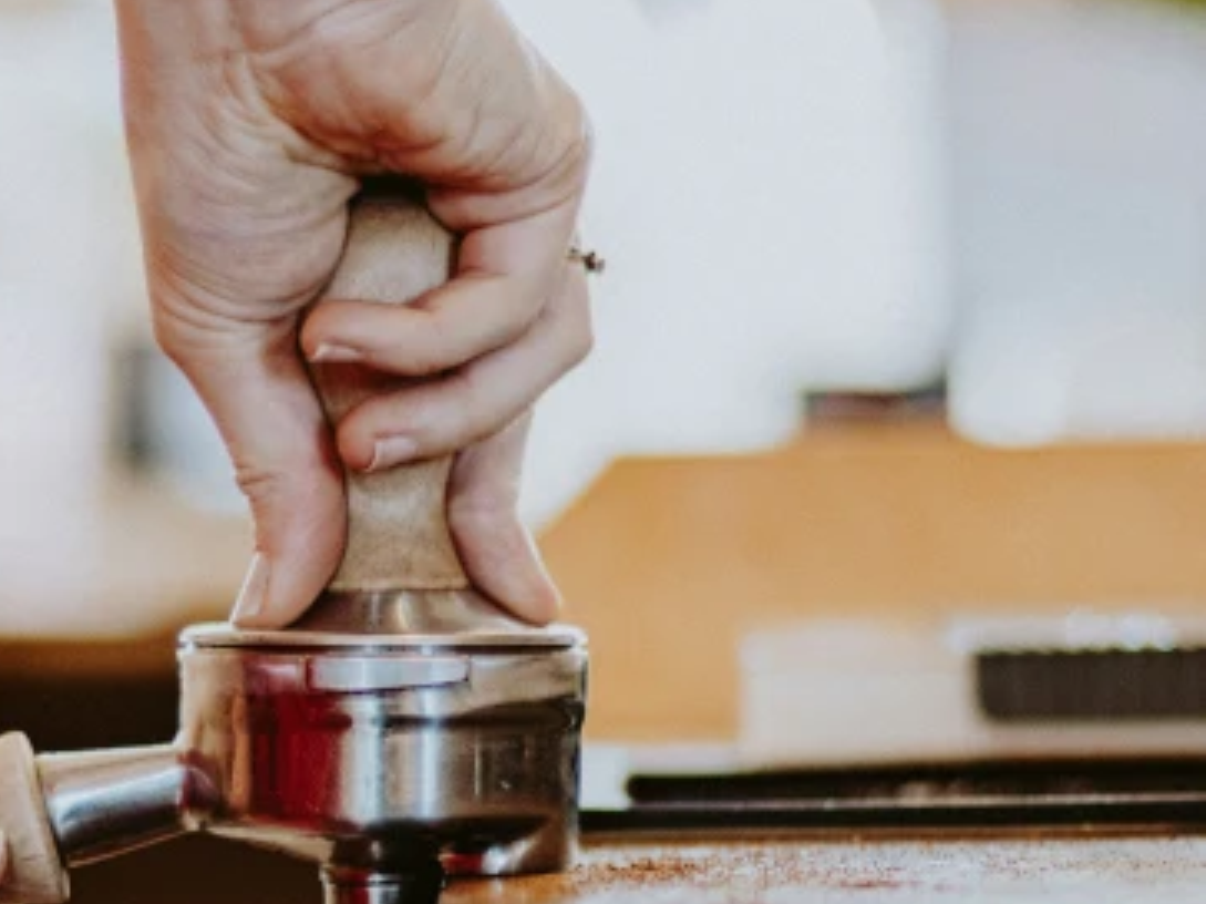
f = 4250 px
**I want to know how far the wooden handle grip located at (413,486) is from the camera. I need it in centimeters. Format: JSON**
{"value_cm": 66.9}

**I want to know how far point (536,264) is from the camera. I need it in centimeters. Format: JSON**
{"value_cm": 67.8}

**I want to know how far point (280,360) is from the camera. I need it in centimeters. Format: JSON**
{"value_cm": 68.7}

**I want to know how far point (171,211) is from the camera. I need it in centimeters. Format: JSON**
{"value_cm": 67.7}

